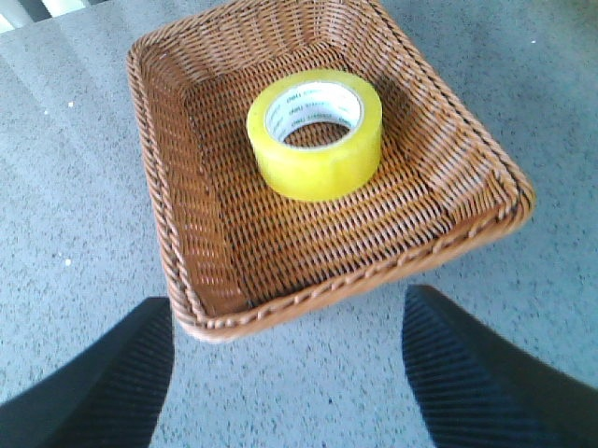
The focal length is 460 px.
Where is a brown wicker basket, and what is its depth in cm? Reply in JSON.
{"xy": [254, 259], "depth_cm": 35.3}
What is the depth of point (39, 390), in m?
0.072
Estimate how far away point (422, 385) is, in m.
0.103
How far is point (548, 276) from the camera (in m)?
0.324
